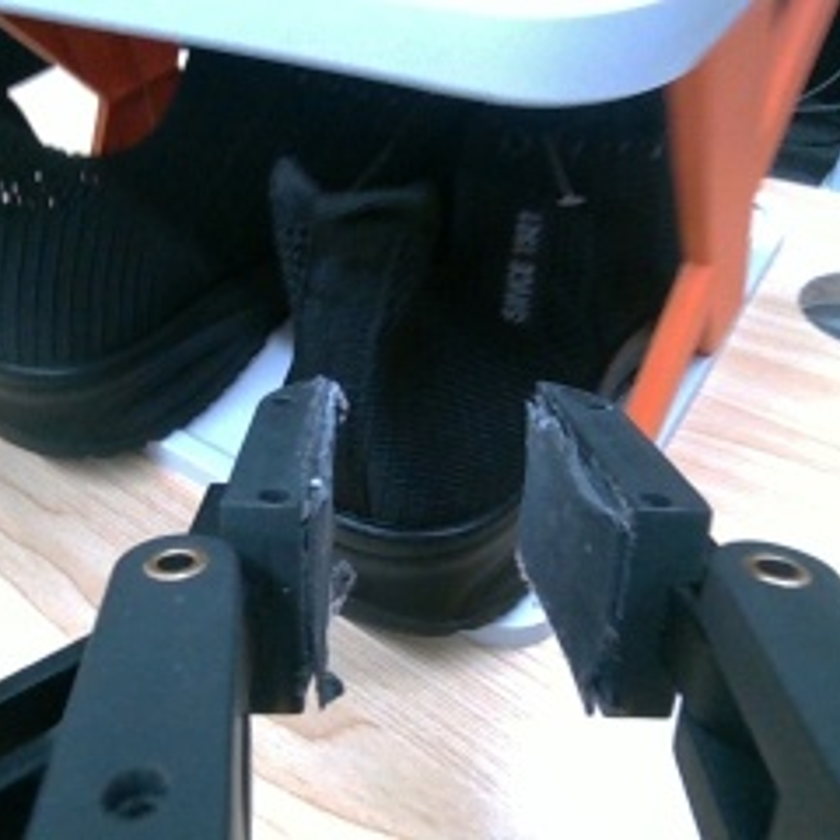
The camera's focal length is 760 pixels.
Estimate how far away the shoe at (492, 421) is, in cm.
21.6
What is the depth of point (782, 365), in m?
0.288
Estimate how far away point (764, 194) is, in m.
0.364
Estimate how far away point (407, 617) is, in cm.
19.8
